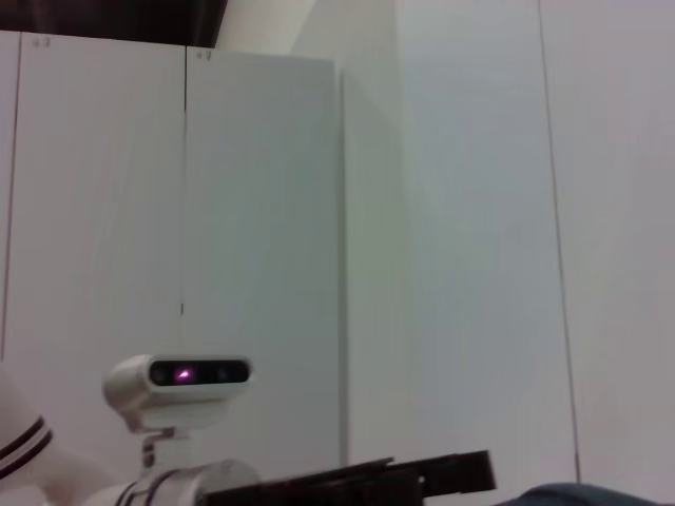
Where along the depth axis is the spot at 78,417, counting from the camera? 130 centimetres.
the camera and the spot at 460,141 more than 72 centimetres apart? Yes.
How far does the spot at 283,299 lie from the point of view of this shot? 142 centimetres.
